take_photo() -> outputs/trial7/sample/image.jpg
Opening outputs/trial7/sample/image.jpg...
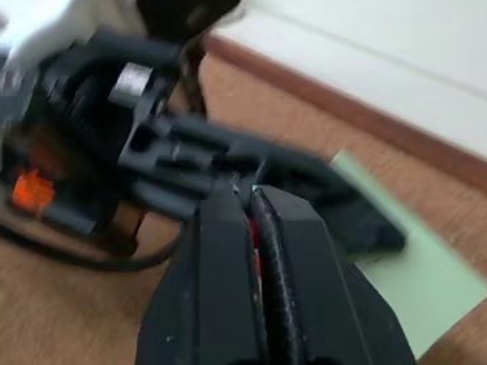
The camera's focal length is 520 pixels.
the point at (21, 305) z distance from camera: 9.0 in.
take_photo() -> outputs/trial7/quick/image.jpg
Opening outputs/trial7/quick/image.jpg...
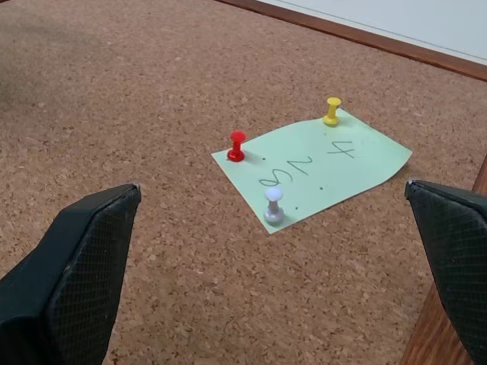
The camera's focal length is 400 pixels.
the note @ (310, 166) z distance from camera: 6.8 in.
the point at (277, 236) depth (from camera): 5.7 in.
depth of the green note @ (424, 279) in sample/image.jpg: 5.2 in.
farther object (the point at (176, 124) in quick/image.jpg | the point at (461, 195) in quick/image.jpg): The point at (176, 124) in quick/image.jpg.
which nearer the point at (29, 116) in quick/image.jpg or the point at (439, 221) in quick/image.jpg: The point at (439, 221) in quick/image.jpg.
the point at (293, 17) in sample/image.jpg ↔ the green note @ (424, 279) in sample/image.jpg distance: 12.2 in.
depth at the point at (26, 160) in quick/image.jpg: 6.7 in.
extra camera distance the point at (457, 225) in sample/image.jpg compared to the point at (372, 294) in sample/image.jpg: 6.1 in.
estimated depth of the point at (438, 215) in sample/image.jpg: 9.1 in.
